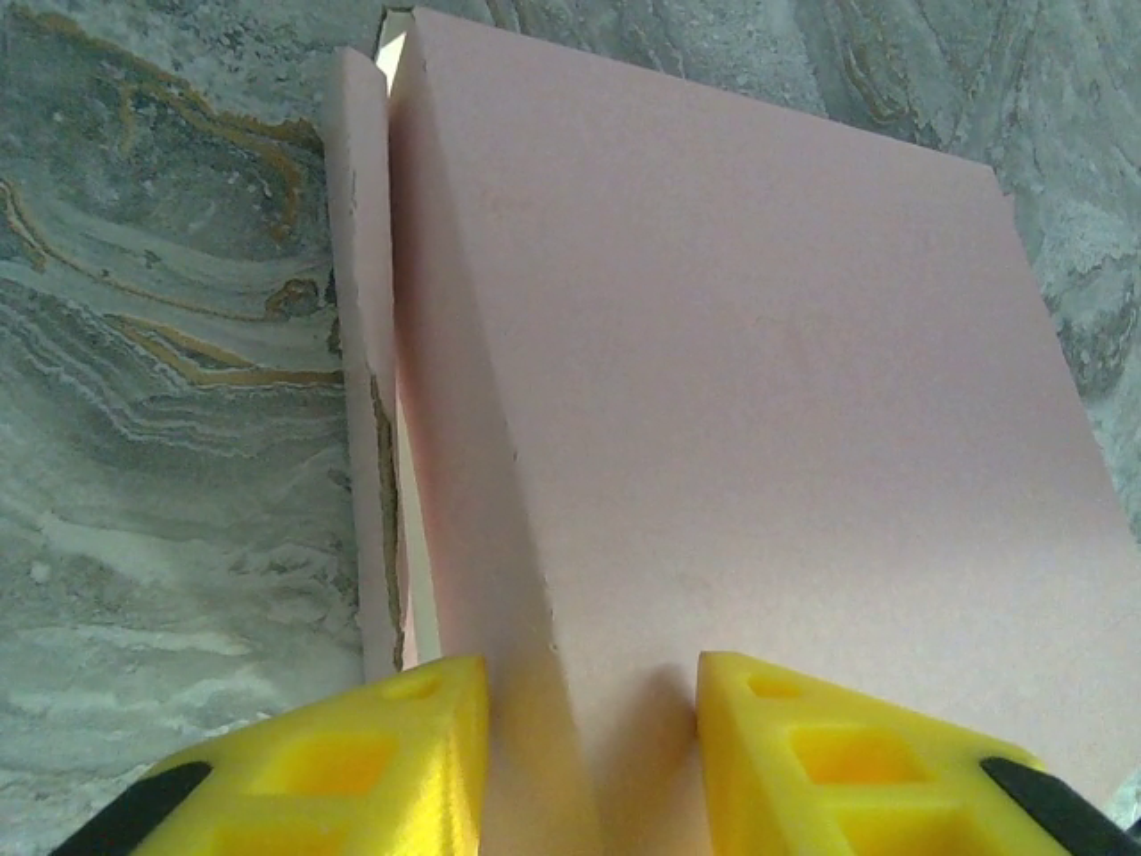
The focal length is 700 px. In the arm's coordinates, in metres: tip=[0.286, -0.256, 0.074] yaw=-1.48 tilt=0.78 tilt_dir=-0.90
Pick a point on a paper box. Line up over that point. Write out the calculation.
Paper box: pixel (738, 393)
Going straight down, the gripper lands at: (589, 692)
Offset right in the picture ≈ 0.040 m
Offset up in the picture ≈ 0.040 m
Picture right, in the arm's axes = (cos(yaw), sin(yaw)) = (cos(-1.48), sin(-1.48)) = (0.091, -0.996)
Picture up, in the arm's axes = (-sin(yaw), cos(yaw)) = (0.996, 0.091)
Move = offset right · picture right + offset up · picture up = 0.040 · (0.091, -0.996) + 0.040 · (0.996, 0.091) = (0.043, -0.036) m
New position = tip + move = (0.286, -0.256) + (0.043, -0.036) = (0.329, -0.292) m
Distance to move = √(0.043² + (-0.036)²) = 0.056 m
Already lined up (within 0.02 m)? 0.056 ≥ 0.02, so no
